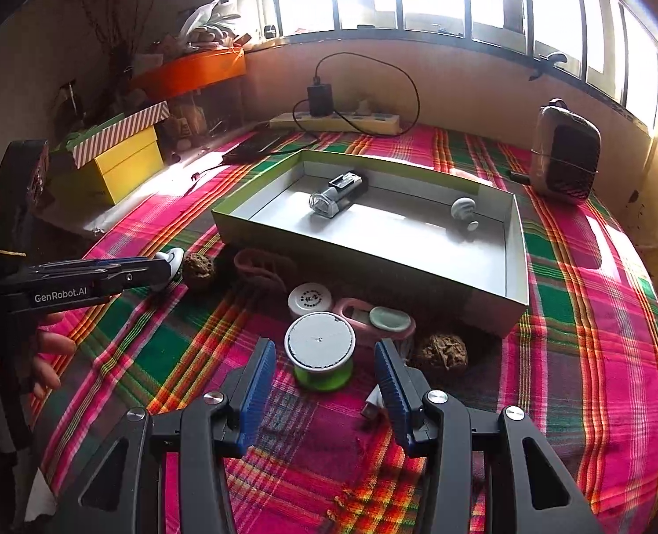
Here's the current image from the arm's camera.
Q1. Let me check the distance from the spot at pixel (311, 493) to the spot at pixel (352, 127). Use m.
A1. 0.514

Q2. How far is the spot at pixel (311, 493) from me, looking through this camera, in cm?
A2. 9.6

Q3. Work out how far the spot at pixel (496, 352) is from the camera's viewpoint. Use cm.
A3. 14.3

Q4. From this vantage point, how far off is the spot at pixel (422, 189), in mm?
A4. 262

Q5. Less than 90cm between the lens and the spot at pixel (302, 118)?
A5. yes

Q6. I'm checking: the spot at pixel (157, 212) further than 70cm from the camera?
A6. no

